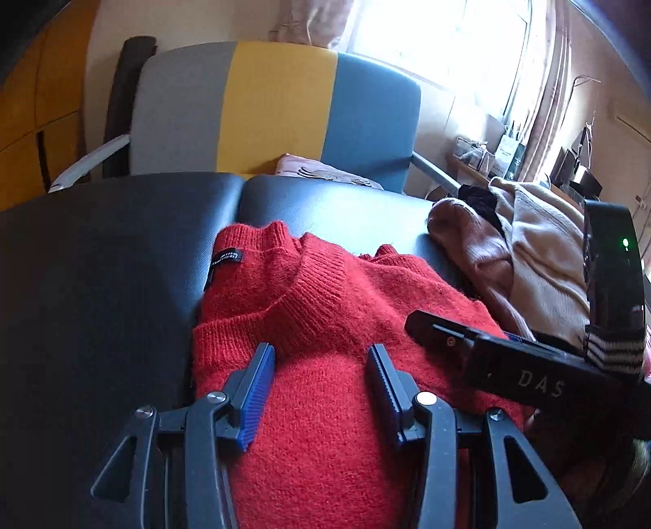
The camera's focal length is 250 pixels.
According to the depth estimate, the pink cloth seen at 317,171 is 67 cm from the camera.
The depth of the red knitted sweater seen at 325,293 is 12 cm.
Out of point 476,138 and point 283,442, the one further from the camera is point 476,138.
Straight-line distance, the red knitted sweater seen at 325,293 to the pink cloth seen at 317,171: 63 cm.
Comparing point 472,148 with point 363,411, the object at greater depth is point 472,148.
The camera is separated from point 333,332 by 11 cm.
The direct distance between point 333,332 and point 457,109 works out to 150 cm.
